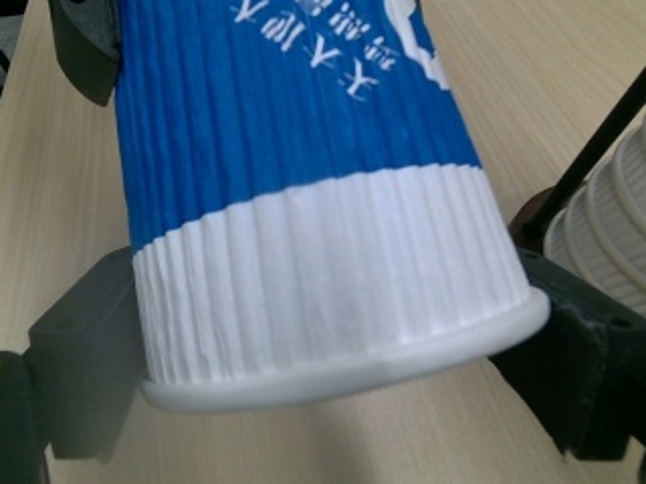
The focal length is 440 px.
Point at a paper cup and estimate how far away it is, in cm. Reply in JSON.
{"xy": [332, 277], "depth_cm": 5.3}
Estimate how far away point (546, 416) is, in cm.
7.4
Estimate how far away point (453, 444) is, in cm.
15.2
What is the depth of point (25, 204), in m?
0.21
